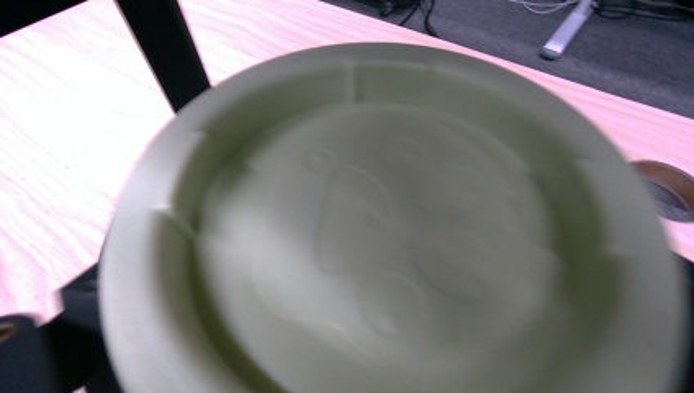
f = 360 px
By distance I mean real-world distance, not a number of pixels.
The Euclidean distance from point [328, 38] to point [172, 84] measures 19 cm.
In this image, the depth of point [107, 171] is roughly 24 cm.
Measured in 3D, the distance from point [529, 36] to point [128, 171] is 159 cm.
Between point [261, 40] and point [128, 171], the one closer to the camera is point [128, 171].
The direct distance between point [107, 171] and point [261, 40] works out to 18 cm.
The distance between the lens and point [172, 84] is 19 cm.
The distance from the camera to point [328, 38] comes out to 34 cm.
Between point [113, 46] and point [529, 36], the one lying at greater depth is point [529, 36].
